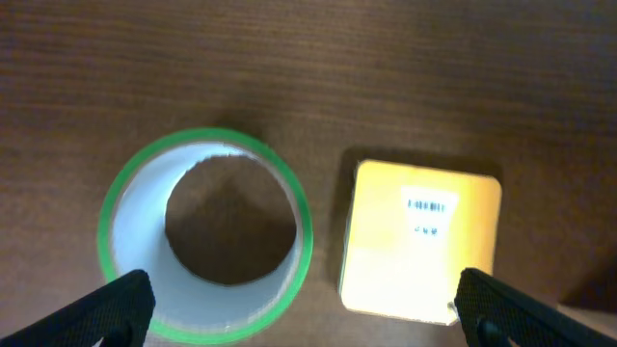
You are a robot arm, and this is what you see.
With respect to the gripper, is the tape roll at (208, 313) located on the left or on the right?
left
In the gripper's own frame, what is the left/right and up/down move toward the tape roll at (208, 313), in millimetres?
left 45 millimetres, then down 48 millimetres
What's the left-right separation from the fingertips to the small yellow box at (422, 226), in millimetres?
right 61 millimetres
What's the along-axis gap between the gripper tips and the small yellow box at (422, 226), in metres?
approximately 0.067 metres
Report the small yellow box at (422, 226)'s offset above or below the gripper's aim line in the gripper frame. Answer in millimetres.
down 26 millimetres
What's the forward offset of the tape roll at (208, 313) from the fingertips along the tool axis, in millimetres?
approximately 29 millimetres
